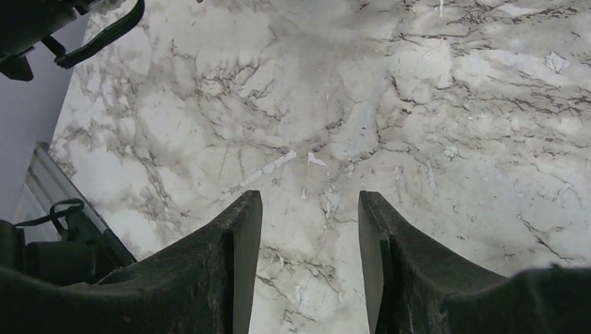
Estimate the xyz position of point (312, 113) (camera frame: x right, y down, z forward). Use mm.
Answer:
(13, -38, 292)

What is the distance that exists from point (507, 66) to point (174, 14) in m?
0.35

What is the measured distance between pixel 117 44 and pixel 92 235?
9.23 inches

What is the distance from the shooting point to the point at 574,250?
0.18 meters

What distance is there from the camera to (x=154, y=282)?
7.1 centimetres

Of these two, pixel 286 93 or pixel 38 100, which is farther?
pixel 38 100

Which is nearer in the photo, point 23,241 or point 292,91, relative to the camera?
point 292,91

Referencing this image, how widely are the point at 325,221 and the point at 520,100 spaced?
0.459ft

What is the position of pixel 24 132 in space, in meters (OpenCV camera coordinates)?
(-0.408, -0.053, 0.645)

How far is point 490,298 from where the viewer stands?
0.135 feet

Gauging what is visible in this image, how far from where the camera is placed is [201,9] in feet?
1.33

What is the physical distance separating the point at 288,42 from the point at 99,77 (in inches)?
13.42

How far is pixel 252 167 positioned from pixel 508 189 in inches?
7.59

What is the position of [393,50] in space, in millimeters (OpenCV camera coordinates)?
(62, -75, 252)

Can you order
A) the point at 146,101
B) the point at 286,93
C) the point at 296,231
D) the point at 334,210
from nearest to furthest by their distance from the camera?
the point at 334,210
the point at 296,231
the point at 286,93
the point at 146,101

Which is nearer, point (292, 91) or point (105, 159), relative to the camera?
point (292, 91)

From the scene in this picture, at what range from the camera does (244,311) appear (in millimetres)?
119

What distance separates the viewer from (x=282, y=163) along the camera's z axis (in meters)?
0.31

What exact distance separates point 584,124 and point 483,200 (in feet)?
0.20

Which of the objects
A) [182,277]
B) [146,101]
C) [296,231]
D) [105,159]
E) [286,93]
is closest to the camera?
[182,277]

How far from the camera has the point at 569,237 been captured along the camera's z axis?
17.8 cm

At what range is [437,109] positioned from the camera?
0.748ft

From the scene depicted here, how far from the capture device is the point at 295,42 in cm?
31.2
